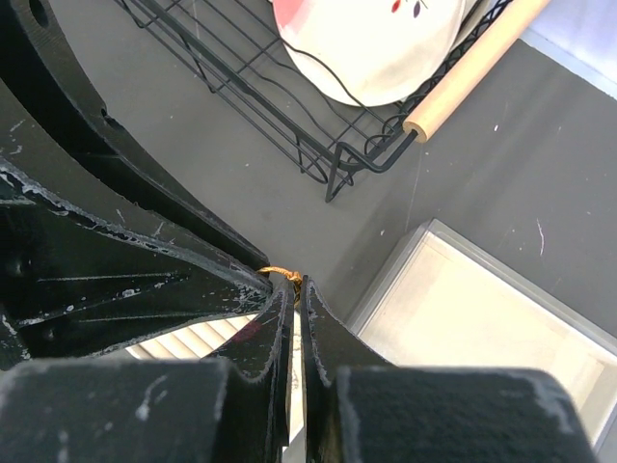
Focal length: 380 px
Is the spot at column 462, row 67 less than 16 centimetres out from the lens?
(a) No
(b) Yes
a
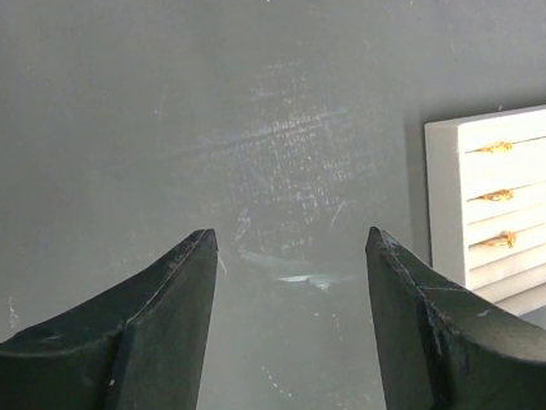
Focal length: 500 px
Is the spot at column 321, row 325 less than 13 centimetres out from the lens?
(a) Yes
(b) No
b
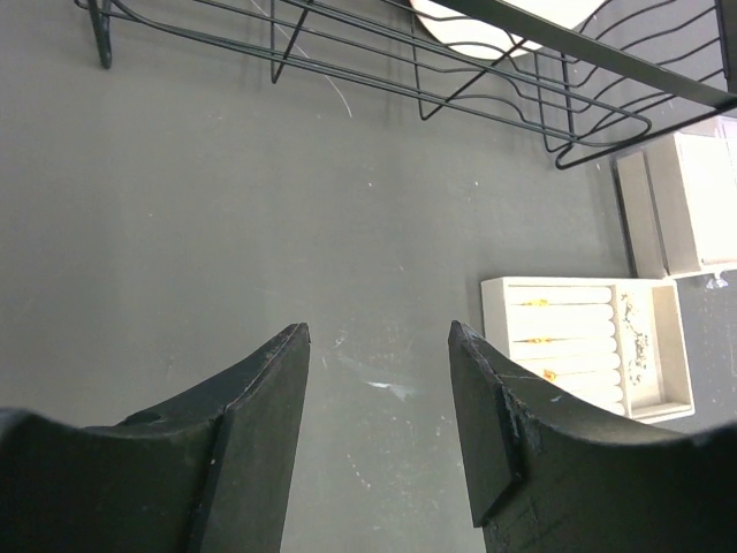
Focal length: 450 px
Is the spot at column 42, row 72 less than 20 centimetres out from the lens?
(a) No
(b) Yes
a
